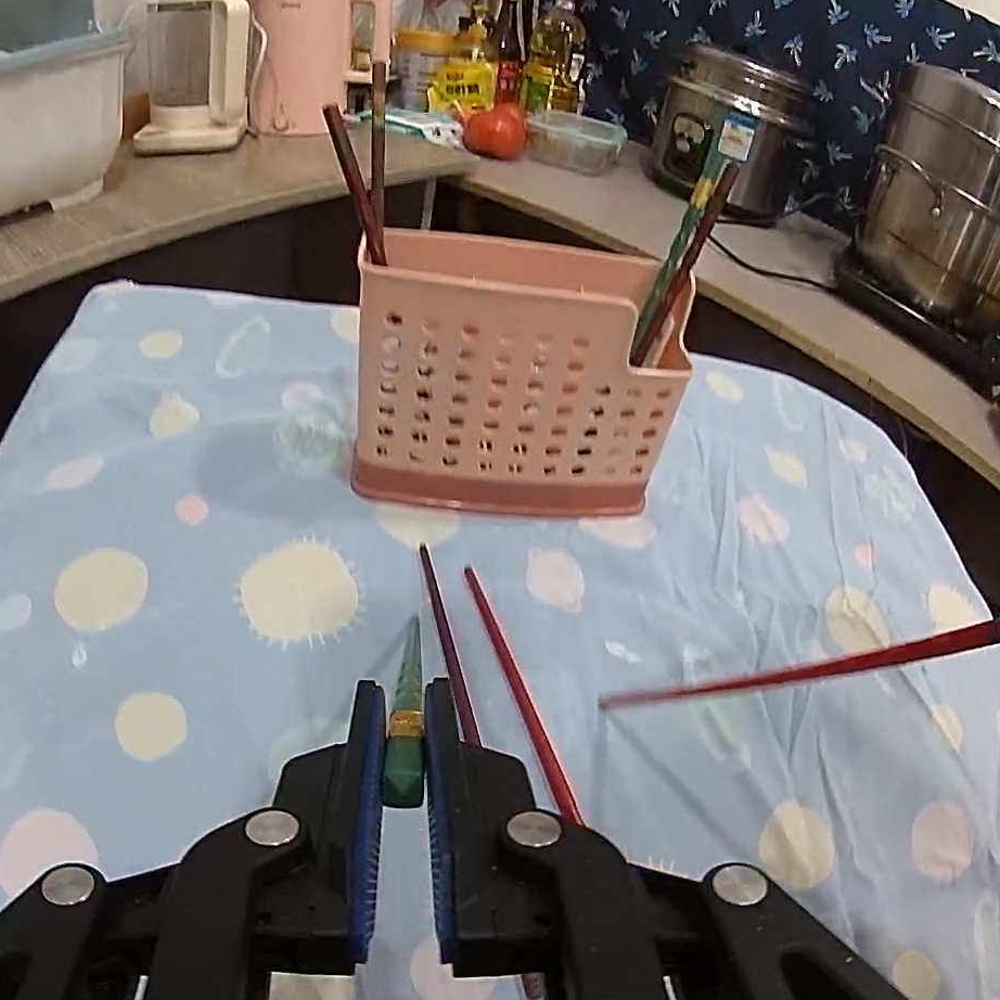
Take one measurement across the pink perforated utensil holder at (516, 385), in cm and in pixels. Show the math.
Actual size ≈ 15.8 cm
Opposite edges: (507, 512), (531, 242)
Apparent size = √((531 - 507)² + (512 - 242)²) = 271 px
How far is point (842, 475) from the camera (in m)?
0.445
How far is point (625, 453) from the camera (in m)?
0.374
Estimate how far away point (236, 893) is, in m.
0.063
